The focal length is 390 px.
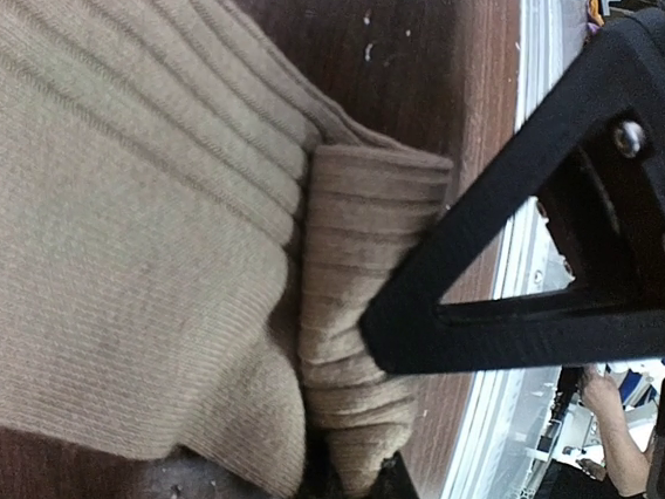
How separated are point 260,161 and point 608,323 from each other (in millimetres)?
70

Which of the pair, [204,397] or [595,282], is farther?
[595,282]

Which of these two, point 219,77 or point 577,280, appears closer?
point 219,77

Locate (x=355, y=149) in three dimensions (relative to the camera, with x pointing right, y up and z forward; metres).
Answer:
(0.004, 0.020, 0.076)

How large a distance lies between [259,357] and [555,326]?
2.19 inches

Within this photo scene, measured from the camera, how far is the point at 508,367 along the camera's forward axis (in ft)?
0.22

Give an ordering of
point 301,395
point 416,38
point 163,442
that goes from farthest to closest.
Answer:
point 416,38
point 301,395
point 163,442

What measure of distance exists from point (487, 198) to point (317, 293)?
37 millimetres

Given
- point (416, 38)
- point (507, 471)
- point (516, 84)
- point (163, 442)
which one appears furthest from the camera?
point (507, 471)

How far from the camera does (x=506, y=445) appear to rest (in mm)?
305

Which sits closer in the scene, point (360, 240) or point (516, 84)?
point (360, 240)

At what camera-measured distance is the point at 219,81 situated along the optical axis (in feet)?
0.20

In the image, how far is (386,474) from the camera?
0.239 ft

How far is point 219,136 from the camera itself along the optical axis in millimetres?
62

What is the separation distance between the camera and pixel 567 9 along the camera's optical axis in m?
0.34

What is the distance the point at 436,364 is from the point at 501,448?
28.4 centimetres

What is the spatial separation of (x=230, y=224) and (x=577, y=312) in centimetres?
6.5

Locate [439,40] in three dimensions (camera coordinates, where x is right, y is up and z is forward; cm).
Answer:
(3.7, 7.4, 12.2)

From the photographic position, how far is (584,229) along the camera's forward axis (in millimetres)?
93

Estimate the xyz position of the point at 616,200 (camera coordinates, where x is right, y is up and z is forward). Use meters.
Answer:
(0.057, 0.010, 0.064)

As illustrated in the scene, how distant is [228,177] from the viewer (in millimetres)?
64

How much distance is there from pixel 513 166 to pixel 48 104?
74mm

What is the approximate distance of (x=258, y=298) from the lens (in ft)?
0.23
